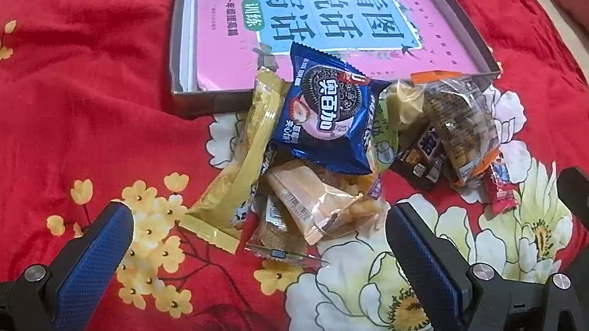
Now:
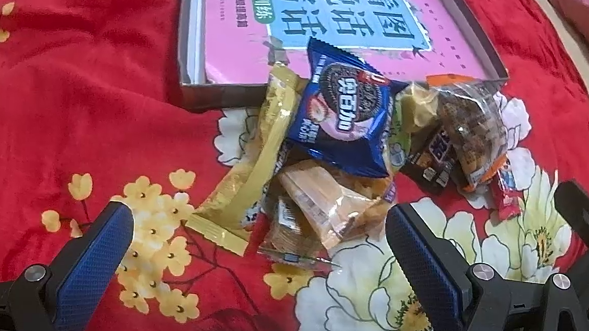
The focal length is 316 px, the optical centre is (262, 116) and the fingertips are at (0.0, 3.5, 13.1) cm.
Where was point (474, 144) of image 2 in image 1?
[462, 138]
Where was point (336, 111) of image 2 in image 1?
[318, 112]
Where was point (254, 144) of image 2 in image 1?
[242, 146]
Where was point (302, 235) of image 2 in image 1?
[288, 232]
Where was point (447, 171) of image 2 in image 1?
[437, 166]
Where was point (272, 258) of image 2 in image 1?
[260, 255]
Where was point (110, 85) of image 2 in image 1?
[108, 96]
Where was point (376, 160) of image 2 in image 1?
[358, 158]
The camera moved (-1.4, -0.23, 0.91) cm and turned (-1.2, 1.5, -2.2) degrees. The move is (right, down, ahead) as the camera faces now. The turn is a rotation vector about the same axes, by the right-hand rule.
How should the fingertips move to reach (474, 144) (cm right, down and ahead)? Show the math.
In image 1: (462, 138)
Lens distortion: too large to triangulate
Depth by eye ~ 18.8 cm
Right of the camera ~ 15.2 cm
Down from the camera ~ 2.0 cm
From the fingertips = (right, down, depth) - fingertips = (15.2, 2.0, 18.8) - (0.0, 3.5, 13.1) = (15.2, -1.5, 5.7) cm
Between the fingers? no
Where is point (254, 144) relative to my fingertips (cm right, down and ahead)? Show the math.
In image 1: (242, 146)
Lens distortion: small
Without the rotation = (242, 146) rotated by (1.2, -1.5, 2.2) degrees = (233, 138)
Shift in x = 233 - 254 = -21 px
Pixels from centre = 233 - 262 = -29 px
Depth = (focal length * move right - pixels from centre * move ahead) / shift = (316 * (-1.4) - (-29) * 0.91) / (-21) = (-442.4 - (-26.39)) / (-21) = -416.01 / (-21) = 19.8 cm
Right of the camera = (x - centre x) * depth / focal length = (254 - 262) * 19.8 / 316 = -0.5 cm
Down from the camera = (y - centre y) * depth / focal length = (144 - 116) * 19.8 / 316 = 1.8 cm
From the fingertips = (right, down, depth) - fingertips = (-0.5, 1.8, 19.8) - (0.0, 3.5, 13.1) = (-0.5, -1.7, 6.7) cm
Between the fingers? no
